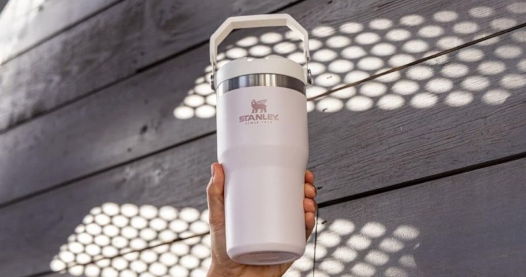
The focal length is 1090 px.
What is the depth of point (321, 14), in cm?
144.3
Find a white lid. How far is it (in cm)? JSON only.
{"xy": [260, 67], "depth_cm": 108.3}
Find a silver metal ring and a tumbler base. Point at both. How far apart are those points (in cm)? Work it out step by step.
Silver metal ring: at (260, 82), depth ~ 107.9 cm
Tumbler base: at (265, 255), depth ~ 106.2 cm
Offset across the image ~ 16.9 cm
Depth offset = 107.9 - 106.2 = 1.7 cm
Total distance = sqrt(offset across the image**2 + depth offset**2) = sqrt(16.9**2 + 1.7**2) = 17.0 cm
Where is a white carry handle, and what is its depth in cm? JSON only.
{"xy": [256, 23], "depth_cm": 116.3}
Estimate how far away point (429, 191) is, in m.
1.248
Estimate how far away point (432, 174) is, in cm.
125.2
